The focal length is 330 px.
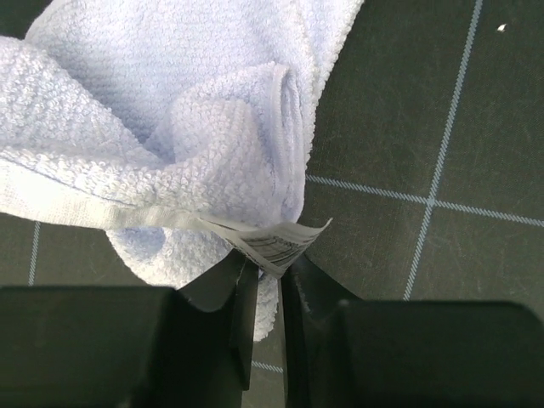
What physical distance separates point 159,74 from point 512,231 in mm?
196

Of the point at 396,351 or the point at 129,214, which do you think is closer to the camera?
the point at 396,351

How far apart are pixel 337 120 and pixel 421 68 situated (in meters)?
0.048

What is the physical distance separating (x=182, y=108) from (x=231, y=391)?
10.7 centimetres

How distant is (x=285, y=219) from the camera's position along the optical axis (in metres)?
0.141

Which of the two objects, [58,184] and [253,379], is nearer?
[58,184]

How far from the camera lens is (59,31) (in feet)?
0.553

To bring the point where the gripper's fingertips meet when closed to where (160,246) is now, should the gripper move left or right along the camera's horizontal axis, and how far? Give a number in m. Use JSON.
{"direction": "left", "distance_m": 0.048}

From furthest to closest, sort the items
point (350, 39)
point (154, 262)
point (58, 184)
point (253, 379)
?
1. point (253, 379)
2. point (350, 39)
3. point (154, 262)
4. point (58, 184)

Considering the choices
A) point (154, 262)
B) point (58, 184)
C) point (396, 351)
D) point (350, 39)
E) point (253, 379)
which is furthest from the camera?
point (253, 379)

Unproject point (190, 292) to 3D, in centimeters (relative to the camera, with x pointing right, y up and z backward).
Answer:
(-2.0, -2.2, -8.0)

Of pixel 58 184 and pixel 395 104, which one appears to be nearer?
pixel 58 184

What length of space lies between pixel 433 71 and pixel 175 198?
139mm

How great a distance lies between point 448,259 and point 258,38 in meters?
0.146

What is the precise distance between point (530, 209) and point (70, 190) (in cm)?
20.4

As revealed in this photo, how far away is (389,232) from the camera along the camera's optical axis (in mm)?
173

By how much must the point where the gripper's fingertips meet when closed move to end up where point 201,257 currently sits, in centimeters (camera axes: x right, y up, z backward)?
(-2.8, -0.5, 0.6)

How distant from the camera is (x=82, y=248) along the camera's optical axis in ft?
0.627

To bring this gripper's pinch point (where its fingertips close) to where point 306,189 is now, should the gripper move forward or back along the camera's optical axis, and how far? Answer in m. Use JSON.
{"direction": "forward", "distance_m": 0.026}

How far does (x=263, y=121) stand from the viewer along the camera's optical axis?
0.142 m

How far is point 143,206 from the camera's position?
117mm

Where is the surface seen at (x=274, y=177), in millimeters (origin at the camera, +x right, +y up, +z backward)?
(1, 11, -139)

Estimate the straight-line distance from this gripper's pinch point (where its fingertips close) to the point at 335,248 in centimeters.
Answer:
4.5

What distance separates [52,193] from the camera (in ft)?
0.362

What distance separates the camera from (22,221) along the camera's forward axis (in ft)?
0.634

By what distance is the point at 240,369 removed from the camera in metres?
0.081

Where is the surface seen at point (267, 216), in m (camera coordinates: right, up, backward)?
(-0.002, -0.005, -0.131)
